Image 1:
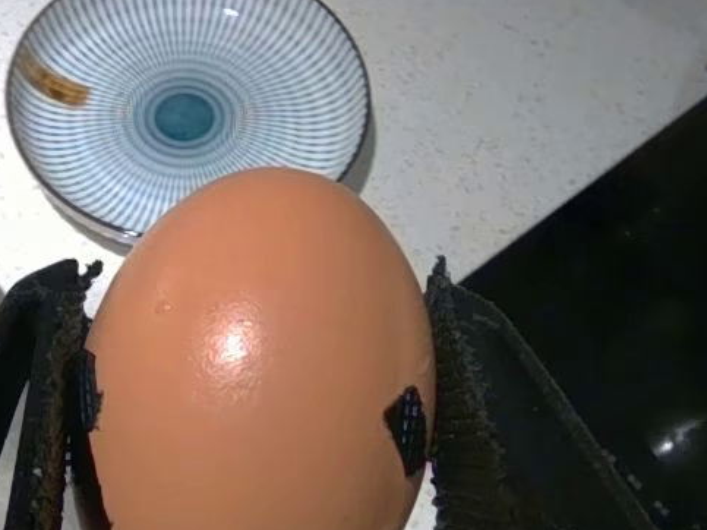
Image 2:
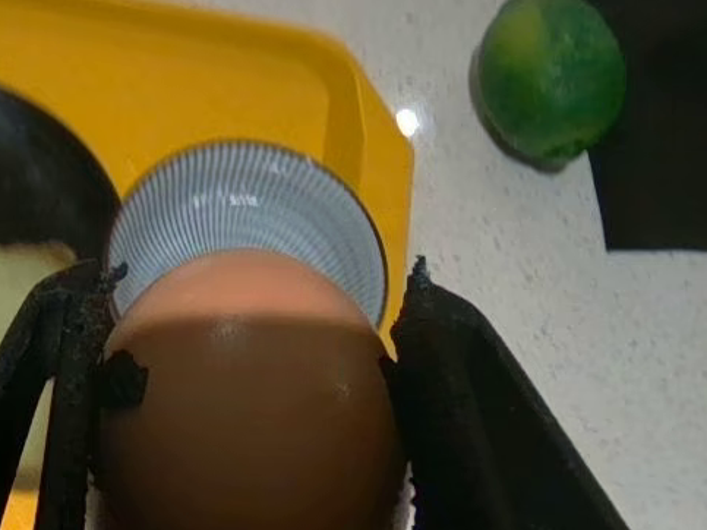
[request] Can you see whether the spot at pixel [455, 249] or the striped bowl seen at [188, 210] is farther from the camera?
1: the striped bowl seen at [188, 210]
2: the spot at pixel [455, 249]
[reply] 2
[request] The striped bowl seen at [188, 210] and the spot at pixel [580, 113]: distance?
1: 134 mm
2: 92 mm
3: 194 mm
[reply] 3
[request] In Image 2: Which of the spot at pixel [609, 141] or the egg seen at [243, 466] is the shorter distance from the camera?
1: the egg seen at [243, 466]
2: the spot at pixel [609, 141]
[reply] 1
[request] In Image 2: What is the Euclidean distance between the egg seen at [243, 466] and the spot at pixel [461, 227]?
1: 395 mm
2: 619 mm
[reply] 1
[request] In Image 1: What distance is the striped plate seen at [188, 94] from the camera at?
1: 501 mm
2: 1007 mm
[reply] 1
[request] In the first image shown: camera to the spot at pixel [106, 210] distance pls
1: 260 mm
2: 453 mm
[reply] 2
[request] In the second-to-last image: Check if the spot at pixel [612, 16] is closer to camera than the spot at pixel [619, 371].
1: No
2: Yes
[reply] 1
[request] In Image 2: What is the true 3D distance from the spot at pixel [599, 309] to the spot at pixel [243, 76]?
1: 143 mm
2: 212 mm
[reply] 2
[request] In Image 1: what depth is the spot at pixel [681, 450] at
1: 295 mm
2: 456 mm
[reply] 2
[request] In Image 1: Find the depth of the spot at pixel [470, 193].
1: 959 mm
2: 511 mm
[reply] 2
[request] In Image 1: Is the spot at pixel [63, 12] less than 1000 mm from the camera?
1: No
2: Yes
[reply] 2
